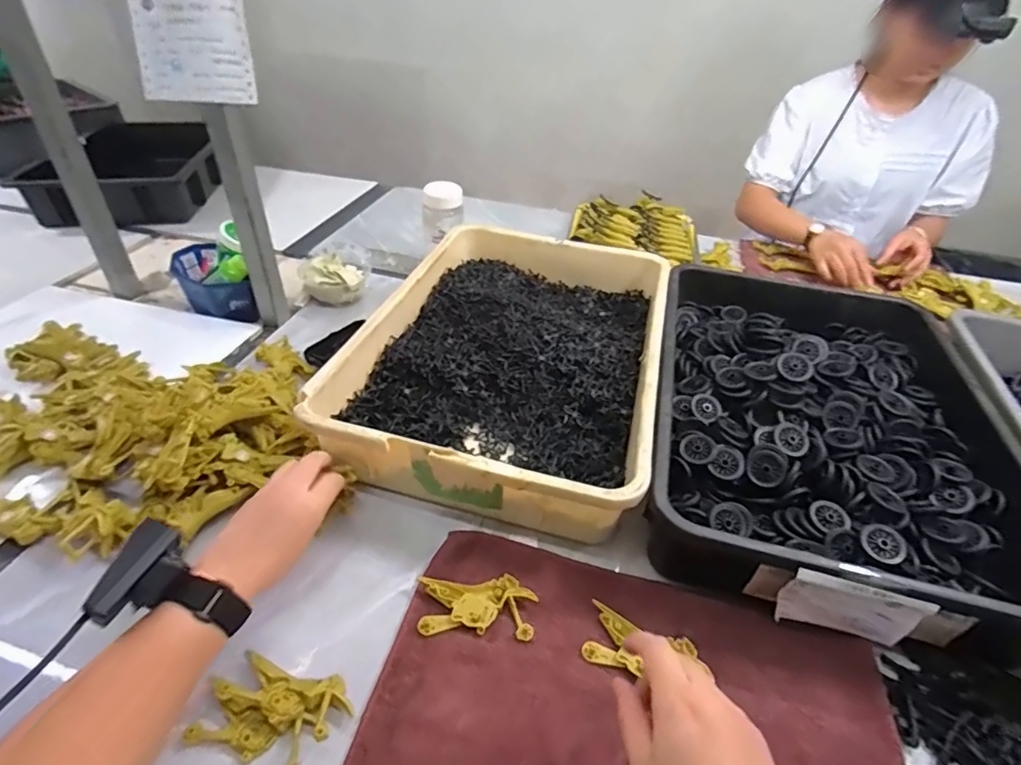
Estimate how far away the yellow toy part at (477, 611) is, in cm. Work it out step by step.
Endpoints: (424, 590), (538, 597)
True span ≈ 10.2 cm
Apparent span = √((538 - 424)² + (597 - 590)²) = 114 px
Focal length ≈ 530 px
Distance from the camera = focal length × true span / apparent span = 530 × 10.2 / 114 = 47.4 cm
